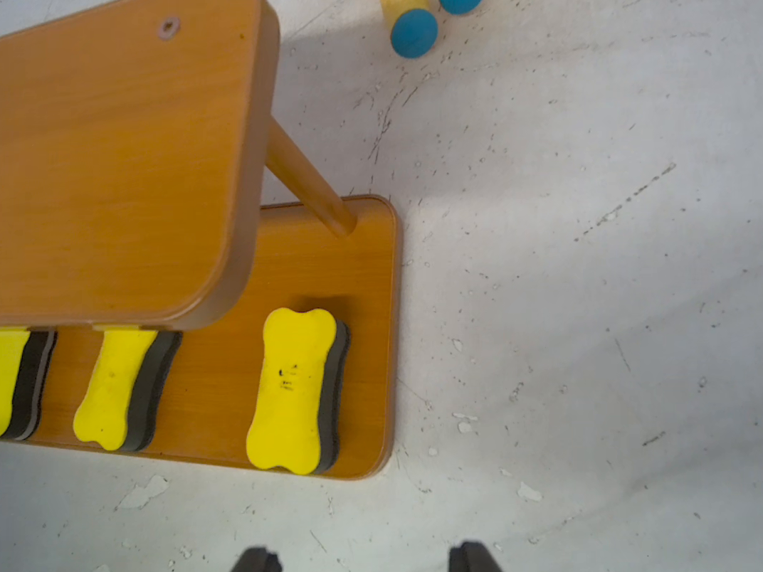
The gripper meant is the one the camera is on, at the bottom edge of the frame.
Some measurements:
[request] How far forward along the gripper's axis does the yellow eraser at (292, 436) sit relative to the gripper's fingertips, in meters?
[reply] Estimated 0.105 meters.
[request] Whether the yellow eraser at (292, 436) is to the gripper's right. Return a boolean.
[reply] False
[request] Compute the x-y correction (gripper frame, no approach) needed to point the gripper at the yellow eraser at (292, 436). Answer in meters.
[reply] Go 0.031 meters to the left and 0.061 meters down.
